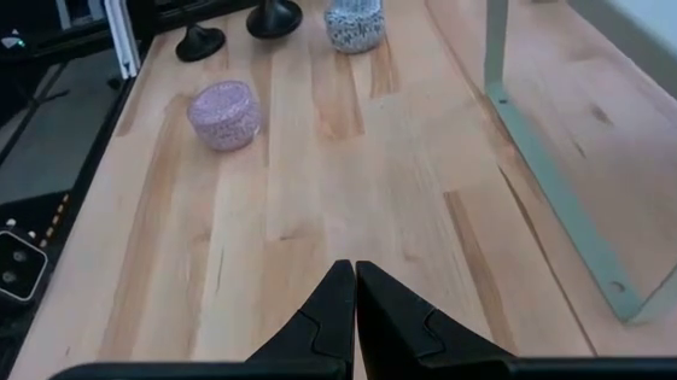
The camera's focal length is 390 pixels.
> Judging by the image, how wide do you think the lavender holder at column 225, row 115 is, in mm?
~57 mm
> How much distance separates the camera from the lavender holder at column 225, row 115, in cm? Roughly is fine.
~34 cm
